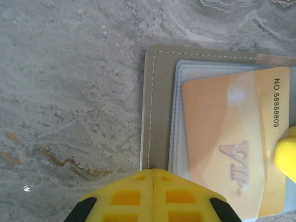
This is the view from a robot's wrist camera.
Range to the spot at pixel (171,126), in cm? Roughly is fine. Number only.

9

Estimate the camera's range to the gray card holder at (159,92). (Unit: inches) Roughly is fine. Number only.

3

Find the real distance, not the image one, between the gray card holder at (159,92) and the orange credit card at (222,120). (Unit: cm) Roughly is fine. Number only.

4

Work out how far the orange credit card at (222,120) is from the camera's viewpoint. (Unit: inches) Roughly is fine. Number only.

4

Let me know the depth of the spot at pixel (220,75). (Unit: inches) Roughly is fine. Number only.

4

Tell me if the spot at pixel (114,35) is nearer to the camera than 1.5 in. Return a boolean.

false

